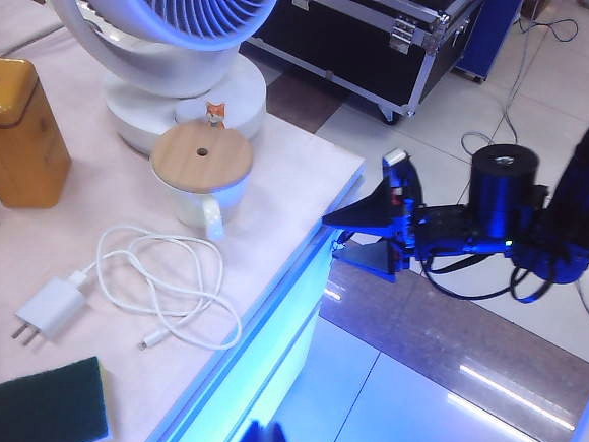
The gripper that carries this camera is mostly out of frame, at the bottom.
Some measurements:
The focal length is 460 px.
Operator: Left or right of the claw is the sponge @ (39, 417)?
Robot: Left
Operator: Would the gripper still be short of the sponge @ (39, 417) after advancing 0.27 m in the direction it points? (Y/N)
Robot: N
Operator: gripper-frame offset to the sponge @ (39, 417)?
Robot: 0.205 m to the left / 0.214 m down / 0.185 m forward
